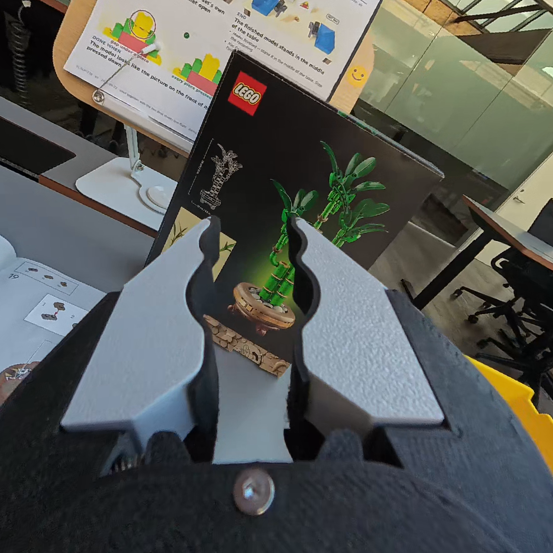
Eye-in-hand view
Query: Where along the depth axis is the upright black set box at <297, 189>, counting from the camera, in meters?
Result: About 0.294 meters.
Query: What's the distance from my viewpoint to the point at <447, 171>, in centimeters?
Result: About 434.3 centimeters.
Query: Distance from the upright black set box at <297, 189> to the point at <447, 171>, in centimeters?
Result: About 473.2 centimeters.
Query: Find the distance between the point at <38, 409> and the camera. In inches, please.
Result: About 2.6 inches.
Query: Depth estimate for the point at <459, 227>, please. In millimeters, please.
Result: About 4964 millimeters.
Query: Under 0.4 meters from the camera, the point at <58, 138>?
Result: No.
